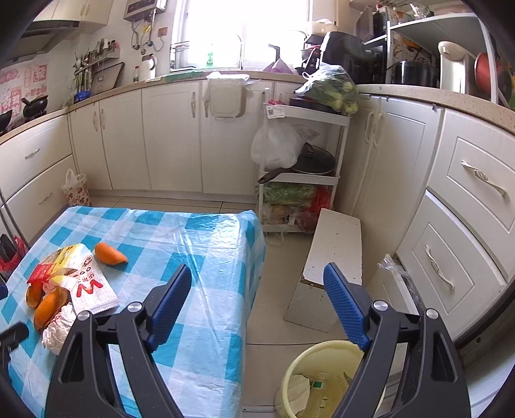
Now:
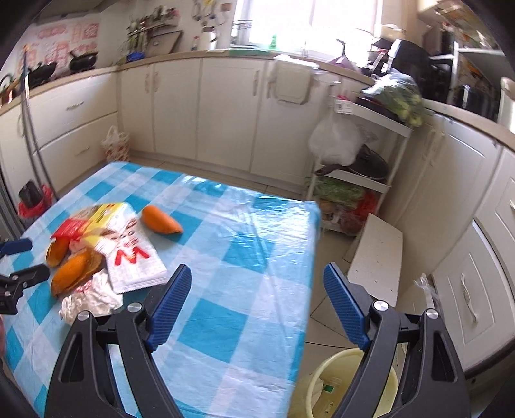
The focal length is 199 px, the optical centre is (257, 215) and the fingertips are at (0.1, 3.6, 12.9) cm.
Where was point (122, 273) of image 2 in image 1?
[82, 303]
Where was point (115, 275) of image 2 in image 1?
[77, 304]
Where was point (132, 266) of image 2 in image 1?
[89, 296]
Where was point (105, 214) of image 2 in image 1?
[65, 256]
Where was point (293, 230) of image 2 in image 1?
[222, 242]
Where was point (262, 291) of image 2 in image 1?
[195, 302]
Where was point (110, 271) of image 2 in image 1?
[74, 302]
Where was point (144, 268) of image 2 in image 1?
[99, 296]
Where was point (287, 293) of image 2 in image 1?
[216, 300]
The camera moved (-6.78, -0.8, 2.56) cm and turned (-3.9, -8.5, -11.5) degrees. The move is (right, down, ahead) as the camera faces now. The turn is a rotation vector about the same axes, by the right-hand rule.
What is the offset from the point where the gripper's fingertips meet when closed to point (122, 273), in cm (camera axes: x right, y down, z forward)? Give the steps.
Same point in image 1: (82, 303)
Lens distortion: too large to triangulate
Depth: about 17.4 cm
Right of the camera: about -14.9 cm
Down from the camera: about 6.4 cm
Offset = (right, down, depth) - fingertips = (-14.9, 6.4, 17.4) - (0.1, 3.6, 12.9) = (-15.0, 2.8, 4.5) cm
Between the fingers? no
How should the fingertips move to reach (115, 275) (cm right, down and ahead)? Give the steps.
Same point in image 1: (77, 304)
Lens distortion: too large to triangulate
Depth: about 16.7 cm
Right of the camera: about -15.4 cm
Down from the camera: about 6.5 cm
Offset = (right, down, depth) - fingertips = (-15.4, 6.5, 16.7) - (0.1, 3.6, 12.9) = (-15.5, 2.9, 3.8) cm
Between the fingers? no
